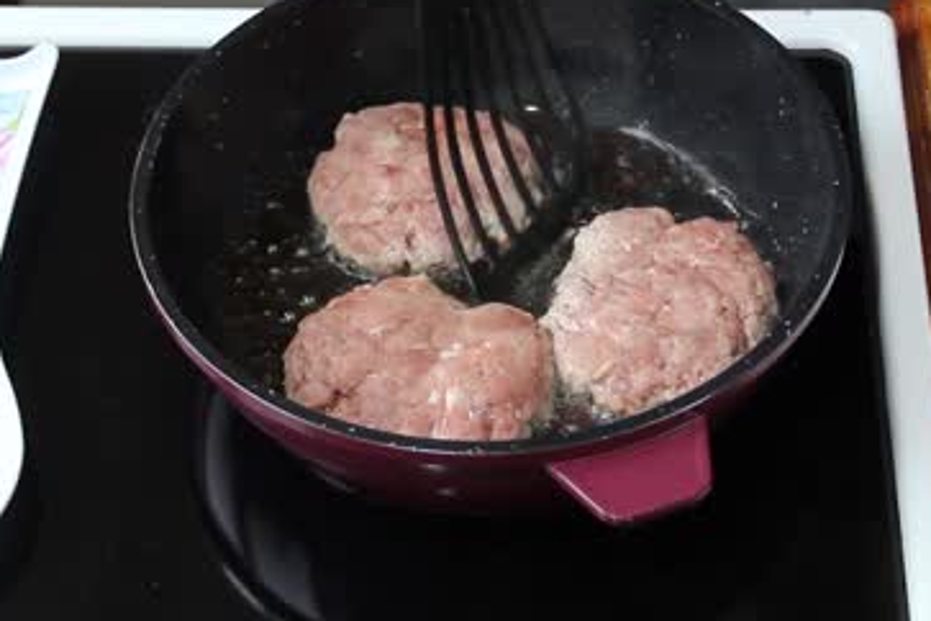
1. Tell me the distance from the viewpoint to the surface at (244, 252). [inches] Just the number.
37.8
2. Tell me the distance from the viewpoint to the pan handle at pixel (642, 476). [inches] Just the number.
31.6
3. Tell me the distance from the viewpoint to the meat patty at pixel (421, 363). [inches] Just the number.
34.8
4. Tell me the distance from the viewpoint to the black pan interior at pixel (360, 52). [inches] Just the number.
39.2
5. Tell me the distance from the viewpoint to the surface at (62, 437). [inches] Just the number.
35.7
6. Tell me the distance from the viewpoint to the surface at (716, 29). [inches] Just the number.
37.6
